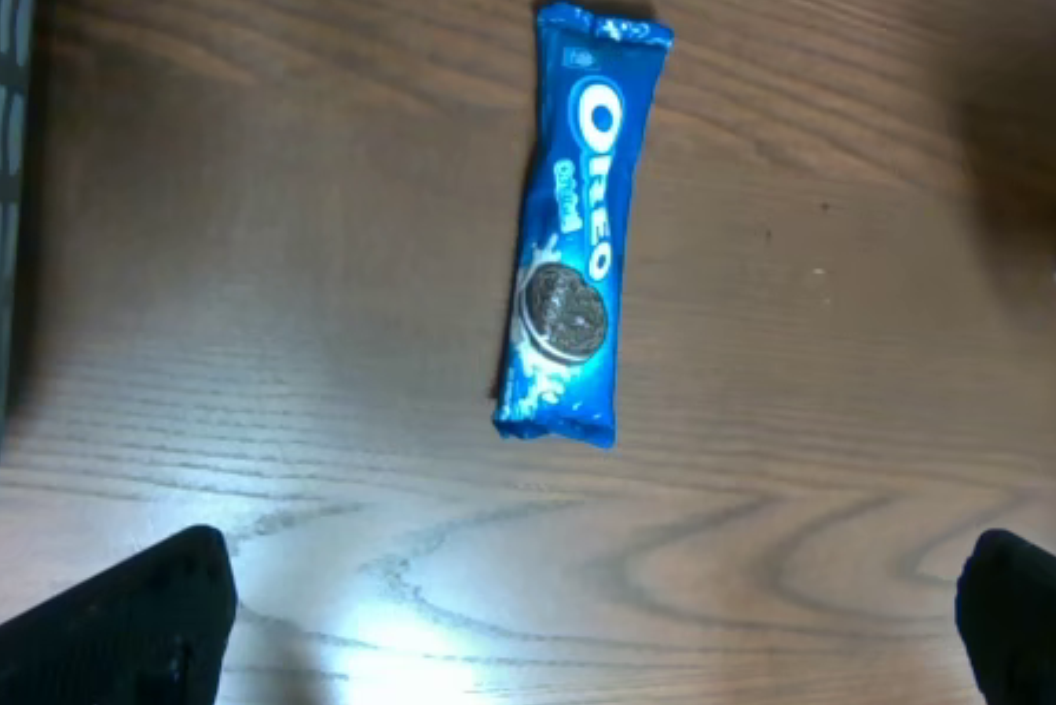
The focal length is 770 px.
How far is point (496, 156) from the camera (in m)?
0.357
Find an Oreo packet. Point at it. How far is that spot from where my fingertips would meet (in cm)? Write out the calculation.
Where the fingertips would meet: pixel (582, 574), depth ≈ 9.5 cm
Oreo packet: pixel (602, 53), depth ≈ 34.2 cm
Forward = object depth − fingertip depth = 34.2 − 9.5 = 24.7 cm
Right of the fingertips ≈ 0.6 cm
Down from the fingertips ≈ -14.6 cm
Distance = √(forward² + right² + down²) = √(24.7² + 0.6² + (-14.6)²) = 28.7 cm
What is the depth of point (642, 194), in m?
0.382
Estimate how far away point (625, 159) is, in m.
0.348
